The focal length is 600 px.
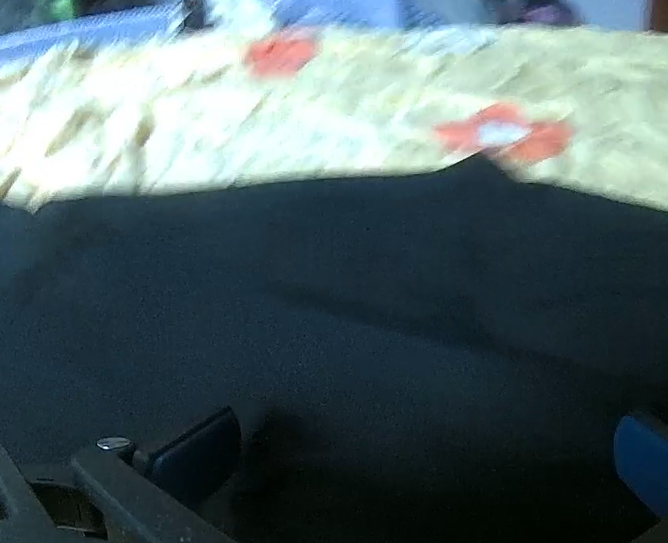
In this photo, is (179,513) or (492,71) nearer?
(179,513)

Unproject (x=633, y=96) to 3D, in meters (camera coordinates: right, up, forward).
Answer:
(0.230, 0.140, 0.409)

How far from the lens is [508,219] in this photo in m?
0.240

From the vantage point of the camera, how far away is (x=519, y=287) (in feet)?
0.669

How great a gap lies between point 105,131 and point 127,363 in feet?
0.980

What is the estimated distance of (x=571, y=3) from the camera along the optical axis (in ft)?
6.951

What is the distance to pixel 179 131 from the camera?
0.424 meters

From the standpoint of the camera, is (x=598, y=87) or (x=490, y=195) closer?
(x=490, y=195)

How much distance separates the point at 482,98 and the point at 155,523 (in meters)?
0.405

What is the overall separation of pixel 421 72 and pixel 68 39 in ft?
2.945

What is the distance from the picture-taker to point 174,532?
7.4cm

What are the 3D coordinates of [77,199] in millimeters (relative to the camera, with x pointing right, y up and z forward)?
(-131, 36, 281)

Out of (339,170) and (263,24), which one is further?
(263,24)

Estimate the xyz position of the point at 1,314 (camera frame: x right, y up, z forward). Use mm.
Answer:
(-140, -17, 220)

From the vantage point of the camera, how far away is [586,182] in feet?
0.965

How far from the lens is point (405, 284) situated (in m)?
0.214

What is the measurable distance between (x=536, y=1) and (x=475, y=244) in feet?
6.958

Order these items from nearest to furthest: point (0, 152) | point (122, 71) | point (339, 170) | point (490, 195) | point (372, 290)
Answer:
point (372, 290), point (490, 195), point (339, 170), point (0, 152), point (122, 71)

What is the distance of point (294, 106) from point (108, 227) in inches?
8.75

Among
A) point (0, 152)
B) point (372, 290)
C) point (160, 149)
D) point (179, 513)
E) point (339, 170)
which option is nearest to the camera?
point (179, 513)

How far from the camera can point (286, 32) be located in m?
0.705

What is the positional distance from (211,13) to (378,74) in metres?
0.522

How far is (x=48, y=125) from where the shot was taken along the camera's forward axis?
0.452 meters
